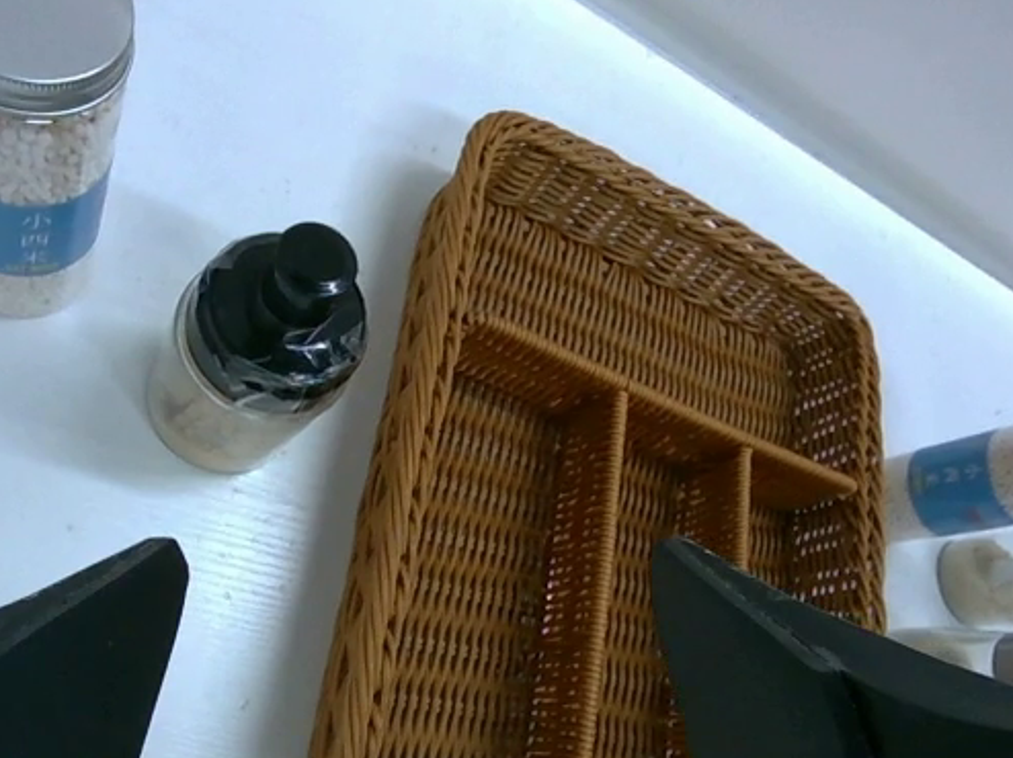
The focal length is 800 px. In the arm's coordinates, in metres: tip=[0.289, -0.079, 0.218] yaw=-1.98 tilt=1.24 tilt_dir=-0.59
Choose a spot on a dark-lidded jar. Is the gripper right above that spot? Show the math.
Dark-lidded jar: pixel (261, 351)
Where the gripper would land: (189, 646)
Gap right in the picture ≈ -0.007 m (as if seen from straight overhead; perspective puts the point's pixel right of the landing spot)
Gap up in the picture ≈ 0.082 m
Picture right, in the arm's axes = (cos(yaw), sin(yaw)) = (cos(-1.98), sin(-1.98)) = (-0.398, -0.917)
Picture up, in the arm's axes = (-sin(yaw), cos(yaw)) = (0.917, -0.398)
Move = gap right × picture right + gap up × picture up = -0.007 × (-0.398, -0.917) + 0.082 × (0.917, -0.398) = (0.078, -0.026) m
Target = tip + move = (0.289, -0.079) + (0.078, -0.026) = (0.367, -0.105) m
Length of the move = √(0.078² + (-0.026)²) = 0.082 m
Lined up (within 0.02 m)? 0.082 ≥ 0.02, so no
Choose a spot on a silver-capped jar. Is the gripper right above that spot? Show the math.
Silver-capped jar: pixel (11, 130)
Where the gripper would land: (189, 646)
Gap right in the picture ≈ -0.085 m
Gap up in the picture ≈ 0.122 m
Picture right, in the arm's axes = (cos(yaw), sin(yaw)) = (cos(-1.98), sin(-1.98)) = (-0.398, -0.917)
Picture up, in the arm's axes = (-sin(yaw), cos(yaw)) = (0.917, -0.398)
Move = gap right × picture right + gap up × picture up = -0.085 × (-0.398, -0.917) + 0.122 × (0.917, -0.398) = (0.146, 0.029) m
Target = tip + move = (0.289, -0.079) + (0.146, 0.029) = (0.435, -0.050) m
Length of the move = √(0.146² + 0.029²) = 0.149 m
Lined up (within 0.02 m)? 0.149 ≥ 0.02, so no
